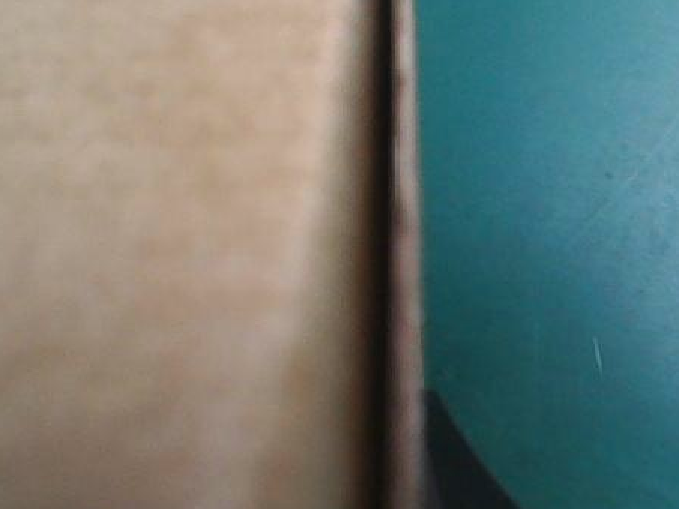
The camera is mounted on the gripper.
Prompt: How far back from the lens is the point at (655,242) in centimeters?
Response: 22.4 centimetres

Prompt: So how far away from us is the point at (634,251) in this picture in centimeters?
Response: 22.6 centimetres

Prompt: For this image, determine the depth of the point at (634,200). Use centimeters.
Response: 22.9 centimetres

Prompt: How far is the point at (559,132) from where the picture was taken in centimeters?
Response: 24.3 centimetres

